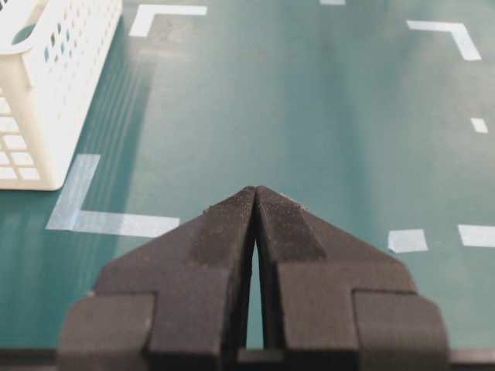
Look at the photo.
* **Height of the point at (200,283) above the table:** 20.3 cm
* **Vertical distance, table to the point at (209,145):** 0.0 cm
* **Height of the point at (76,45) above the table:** 6.4 cm
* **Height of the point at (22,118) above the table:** 7.1 cm
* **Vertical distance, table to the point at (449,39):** 0.0 cm
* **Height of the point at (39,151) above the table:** 4.2 cm
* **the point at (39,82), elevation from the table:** 8.9 cm
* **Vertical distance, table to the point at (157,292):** 20.3 cm
